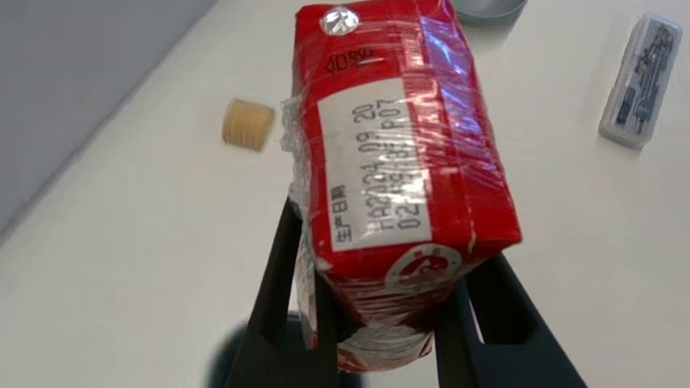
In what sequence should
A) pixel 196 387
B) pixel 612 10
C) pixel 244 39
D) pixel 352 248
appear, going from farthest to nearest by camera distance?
pixel 612 10
pixel 244 39
pixel 196 387
pixel 352 248

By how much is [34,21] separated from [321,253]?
0.969ft

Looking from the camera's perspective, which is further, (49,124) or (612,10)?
(612,10)

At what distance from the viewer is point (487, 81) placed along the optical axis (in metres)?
0.430

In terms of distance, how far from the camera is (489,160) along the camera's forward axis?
0.247 ft

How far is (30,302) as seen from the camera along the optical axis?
1.103 feet

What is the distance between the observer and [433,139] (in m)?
0.075

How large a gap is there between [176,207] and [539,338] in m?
0.328

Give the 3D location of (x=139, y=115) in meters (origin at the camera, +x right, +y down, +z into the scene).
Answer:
(-0.159, -0.061, 0.397)

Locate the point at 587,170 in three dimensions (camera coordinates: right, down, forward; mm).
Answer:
(188, -18, 401)

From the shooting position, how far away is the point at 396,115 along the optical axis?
0.077 m

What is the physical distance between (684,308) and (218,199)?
0.341 metres

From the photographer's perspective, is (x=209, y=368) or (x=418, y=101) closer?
(x=418, y=101)

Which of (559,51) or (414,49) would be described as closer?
(414,49)

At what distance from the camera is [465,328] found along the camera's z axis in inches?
3.17

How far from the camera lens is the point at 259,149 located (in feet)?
1.277

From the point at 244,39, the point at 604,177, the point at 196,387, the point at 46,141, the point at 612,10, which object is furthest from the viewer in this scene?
the point at 612,10

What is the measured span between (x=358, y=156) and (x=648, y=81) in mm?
444

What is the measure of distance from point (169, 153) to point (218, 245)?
0.083 meters

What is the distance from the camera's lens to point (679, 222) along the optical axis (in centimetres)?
38.7

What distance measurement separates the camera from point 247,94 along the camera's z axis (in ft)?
1.346

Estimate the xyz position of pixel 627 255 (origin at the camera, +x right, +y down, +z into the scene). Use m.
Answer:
(0.206, 0.045, 0.374)

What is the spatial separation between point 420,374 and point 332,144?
290 mm
